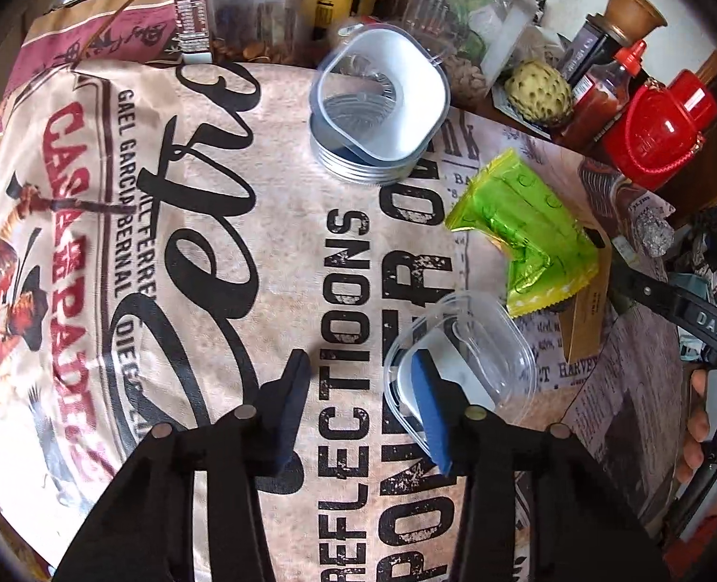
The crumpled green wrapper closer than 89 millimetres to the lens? no
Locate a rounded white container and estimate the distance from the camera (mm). (383, 103), 151 millimetres
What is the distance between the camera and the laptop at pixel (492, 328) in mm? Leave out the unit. not found
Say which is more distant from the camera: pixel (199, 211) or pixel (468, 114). pixel (468, 114)
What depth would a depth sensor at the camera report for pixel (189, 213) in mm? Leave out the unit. 136
